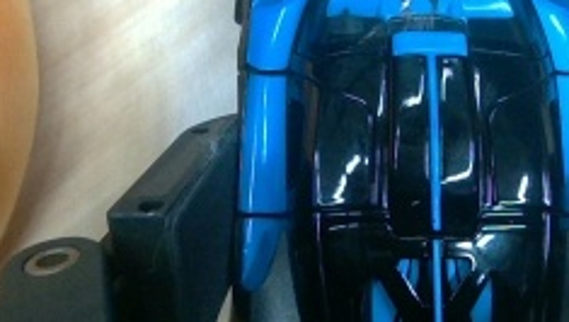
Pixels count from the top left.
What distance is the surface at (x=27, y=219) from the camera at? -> 164 mm
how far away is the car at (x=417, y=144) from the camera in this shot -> 79 mm
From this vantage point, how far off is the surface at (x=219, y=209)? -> 84 mm
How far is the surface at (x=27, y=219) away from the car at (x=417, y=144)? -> 127 mm
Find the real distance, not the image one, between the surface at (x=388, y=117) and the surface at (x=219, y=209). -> 30 mm
